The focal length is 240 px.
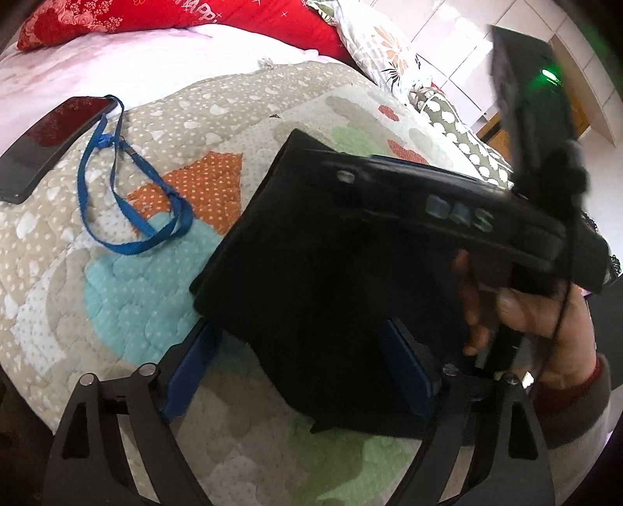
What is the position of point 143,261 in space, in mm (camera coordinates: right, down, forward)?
(-77, 4, 101)

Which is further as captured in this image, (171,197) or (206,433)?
(171,197)

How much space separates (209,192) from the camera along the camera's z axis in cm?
14.1

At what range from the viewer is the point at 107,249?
0.307ft

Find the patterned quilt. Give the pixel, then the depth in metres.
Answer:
(155, 280), 0.101 metres

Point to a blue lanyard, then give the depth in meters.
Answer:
(129, 202), 0.111 meters

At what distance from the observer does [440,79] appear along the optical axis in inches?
52.06

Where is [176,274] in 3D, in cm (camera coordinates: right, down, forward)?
(-6.1, 1.0, 10.8)

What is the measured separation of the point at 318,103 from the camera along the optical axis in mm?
279

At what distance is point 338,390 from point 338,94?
0.40m

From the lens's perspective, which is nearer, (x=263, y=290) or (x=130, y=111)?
(x=263, y=290)

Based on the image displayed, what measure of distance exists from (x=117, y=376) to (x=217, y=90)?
26.6 cm

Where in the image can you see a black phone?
(51, 140)

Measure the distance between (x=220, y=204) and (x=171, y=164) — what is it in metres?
0.05

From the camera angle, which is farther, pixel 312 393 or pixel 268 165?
pixel 268 165

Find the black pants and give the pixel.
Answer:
(311, 280)

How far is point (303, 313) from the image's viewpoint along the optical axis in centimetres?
11.6

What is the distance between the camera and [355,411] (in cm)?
10.4

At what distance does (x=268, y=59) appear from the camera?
0.31 m

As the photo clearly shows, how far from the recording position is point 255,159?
0.574ft

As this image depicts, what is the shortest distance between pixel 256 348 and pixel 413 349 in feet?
0.23
